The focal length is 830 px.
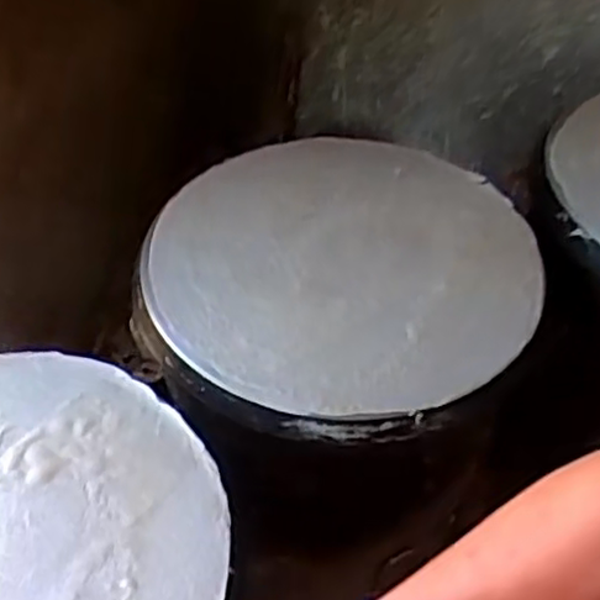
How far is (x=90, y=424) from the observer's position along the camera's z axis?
672 mm

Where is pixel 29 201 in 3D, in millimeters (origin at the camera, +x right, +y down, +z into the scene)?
(-380, -137, 1153)

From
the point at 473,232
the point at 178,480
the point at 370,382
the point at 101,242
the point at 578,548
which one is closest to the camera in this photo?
the point at 578,548

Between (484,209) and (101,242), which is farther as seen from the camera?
(101,242)

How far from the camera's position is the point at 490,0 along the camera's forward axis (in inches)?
48.04

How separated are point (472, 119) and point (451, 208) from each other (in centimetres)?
50.0

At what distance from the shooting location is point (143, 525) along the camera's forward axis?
612 millimetres

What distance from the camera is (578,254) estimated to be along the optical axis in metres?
0.866

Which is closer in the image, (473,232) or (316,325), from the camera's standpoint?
(316,325)

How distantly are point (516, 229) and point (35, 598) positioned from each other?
55.9 cm

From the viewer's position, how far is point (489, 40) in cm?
124.4

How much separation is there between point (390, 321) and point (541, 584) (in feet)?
1.112

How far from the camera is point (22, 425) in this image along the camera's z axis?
0.662m

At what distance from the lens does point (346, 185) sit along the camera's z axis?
87.6 cm

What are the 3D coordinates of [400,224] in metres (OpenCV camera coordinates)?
(0.096, -0.072, 0.840)

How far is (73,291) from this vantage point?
126.7cm

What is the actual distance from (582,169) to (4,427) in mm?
653

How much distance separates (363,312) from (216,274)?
141 millimetres

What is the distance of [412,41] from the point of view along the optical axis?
1.283 meters

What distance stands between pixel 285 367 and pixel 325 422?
0.063 metres

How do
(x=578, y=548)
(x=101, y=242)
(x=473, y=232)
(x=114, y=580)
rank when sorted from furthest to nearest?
(x=101, y=242) → (x=473, y=232) → (x=114, y=580) → (x=578, y=548)

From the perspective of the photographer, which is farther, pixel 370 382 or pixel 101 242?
pixel 101 242

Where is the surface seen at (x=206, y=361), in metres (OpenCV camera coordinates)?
(-0.081, 0.053, 0.714)
